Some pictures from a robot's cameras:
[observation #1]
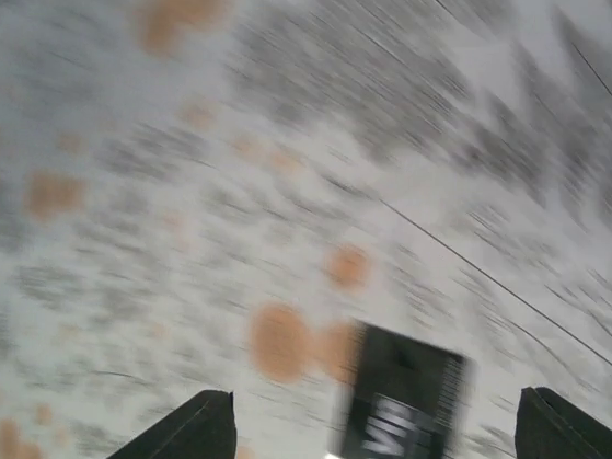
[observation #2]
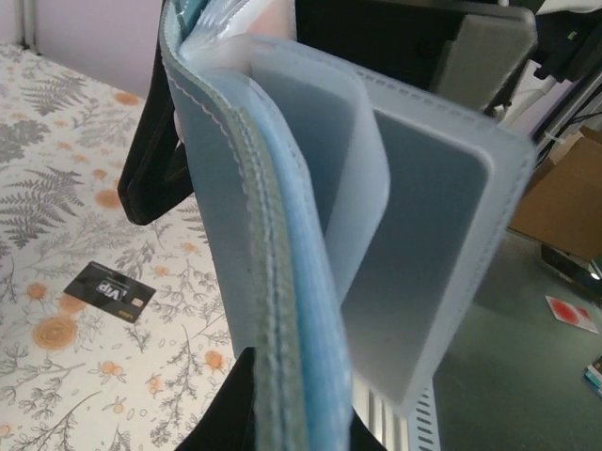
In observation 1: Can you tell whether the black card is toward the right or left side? Right
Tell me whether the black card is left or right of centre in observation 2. Left
